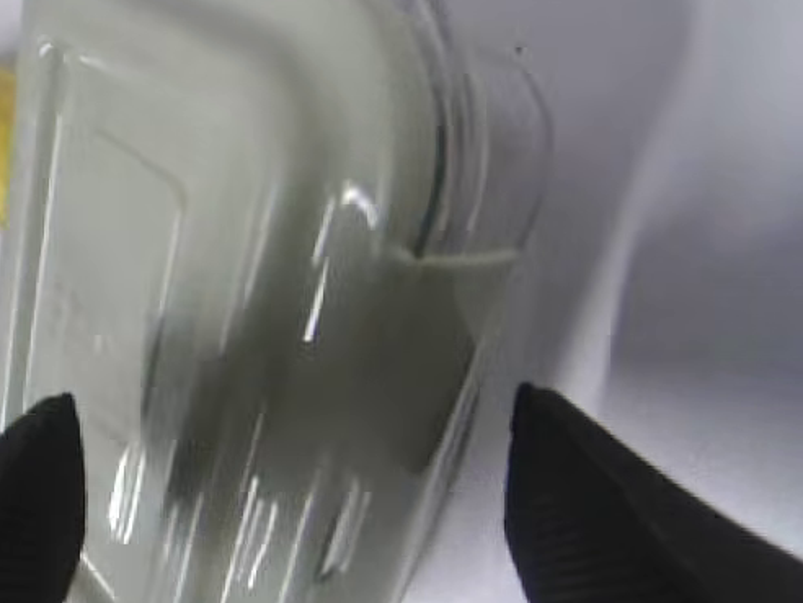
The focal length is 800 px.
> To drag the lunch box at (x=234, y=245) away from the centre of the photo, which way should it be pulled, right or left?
left
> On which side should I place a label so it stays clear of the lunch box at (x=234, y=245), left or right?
right
